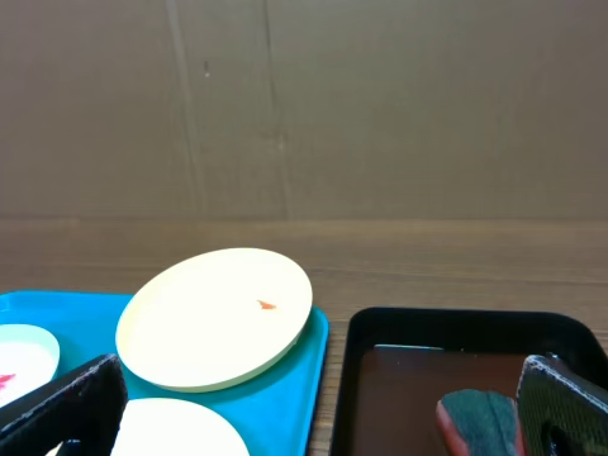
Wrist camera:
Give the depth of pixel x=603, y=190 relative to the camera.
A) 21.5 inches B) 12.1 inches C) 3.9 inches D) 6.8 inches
A)
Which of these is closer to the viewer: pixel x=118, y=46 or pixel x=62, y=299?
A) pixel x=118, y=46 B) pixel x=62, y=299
B)
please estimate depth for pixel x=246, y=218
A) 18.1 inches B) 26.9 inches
B)
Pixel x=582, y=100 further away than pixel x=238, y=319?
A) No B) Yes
B)
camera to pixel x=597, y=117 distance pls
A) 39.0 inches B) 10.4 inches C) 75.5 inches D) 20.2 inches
D)
